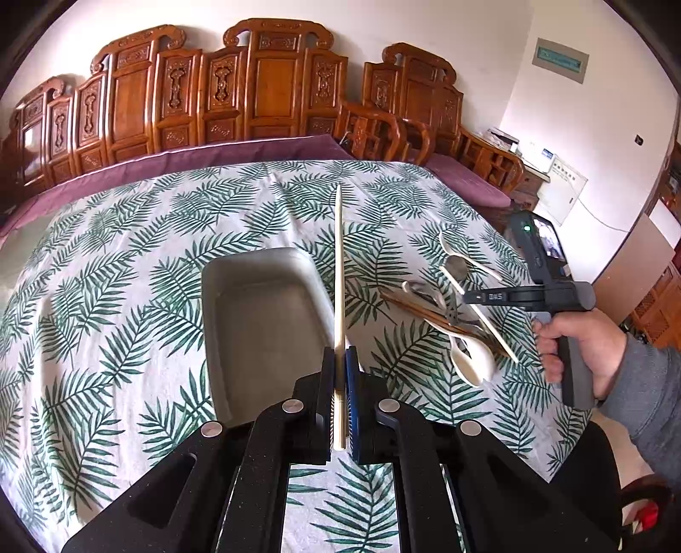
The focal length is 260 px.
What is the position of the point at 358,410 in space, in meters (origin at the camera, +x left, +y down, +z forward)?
(-0.006, 0.039, 0.078)

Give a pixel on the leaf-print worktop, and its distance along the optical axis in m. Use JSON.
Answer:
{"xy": [128, 255], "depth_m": 0.306}

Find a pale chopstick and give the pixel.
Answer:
(339, 272)

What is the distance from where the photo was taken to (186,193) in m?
0.439

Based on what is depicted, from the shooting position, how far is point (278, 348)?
262mm

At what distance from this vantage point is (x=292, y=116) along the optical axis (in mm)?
1032

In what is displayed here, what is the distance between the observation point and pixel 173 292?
0.283m

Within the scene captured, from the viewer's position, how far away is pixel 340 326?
139 mm

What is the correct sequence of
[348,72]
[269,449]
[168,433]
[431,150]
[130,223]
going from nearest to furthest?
[269,449], [168,433], [130,223], [431,150], [348,72]

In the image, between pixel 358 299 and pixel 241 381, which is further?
pixel 358 299

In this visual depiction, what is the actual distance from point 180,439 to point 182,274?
0.686 ft

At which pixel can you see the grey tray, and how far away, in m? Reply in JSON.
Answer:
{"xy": [260, 336], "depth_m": 0.266}

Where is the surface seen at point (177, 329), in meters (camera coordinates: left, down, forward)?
(0.183, 0.045, 0.252)

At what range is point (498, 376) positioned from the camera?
0.930 ft

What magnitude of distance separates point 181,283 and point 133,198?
329mm

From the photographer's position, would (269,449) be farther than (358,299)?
No

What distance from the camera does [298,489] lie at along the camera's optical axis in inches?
6.80

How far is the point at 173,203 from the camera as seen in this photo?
41.1cm

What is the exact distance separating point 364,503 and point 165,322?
28.1 centimetres

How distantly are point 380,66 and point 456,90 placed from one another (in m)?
0.548
